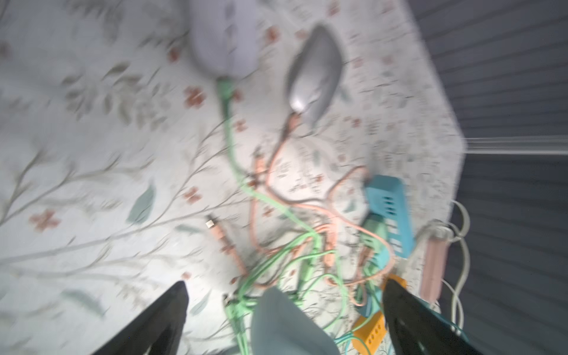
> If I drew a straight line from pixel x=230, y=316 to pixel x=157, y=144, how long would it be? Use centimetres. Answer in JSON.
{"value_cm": 17.7}
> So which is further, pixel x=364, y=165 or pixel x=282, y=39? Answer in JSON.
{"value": "pixel x=364, y=165"}
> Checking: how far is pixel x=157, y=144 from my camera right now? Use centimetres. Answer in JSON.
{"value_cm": 15.7}
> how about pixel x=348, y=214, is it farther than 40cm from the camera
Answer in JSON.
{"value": false}
